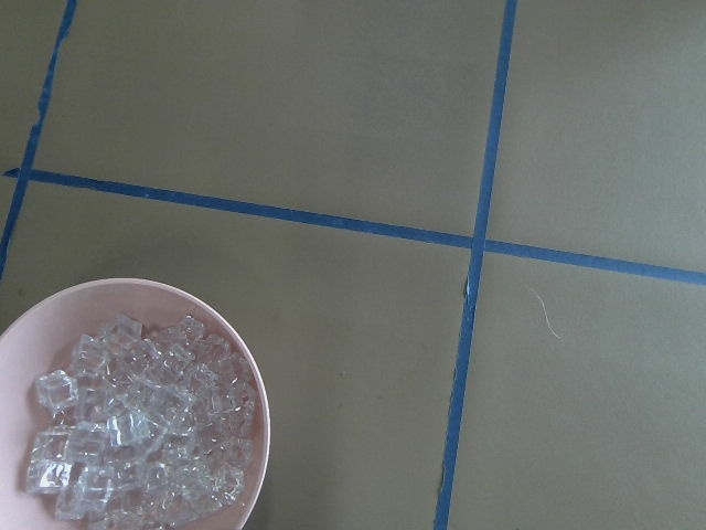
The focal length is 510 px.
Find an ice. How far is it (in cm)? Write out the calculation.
Position in the image: (57, 391)
Opposite edges: (50, 373), (64, 408)
Span in pixels = sqrt((64 - 50)^2 + (408 - 373)^2) = 38 px
Real span: about 2.8 cm
Distance from the camera = focal length * real span / span in pixels = 510 * 2.8 / 38 = 37.6 cm
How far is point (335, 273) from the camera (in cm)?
43.4
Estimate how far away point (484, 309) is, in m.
0.427
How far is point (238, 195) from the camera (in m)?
0.446
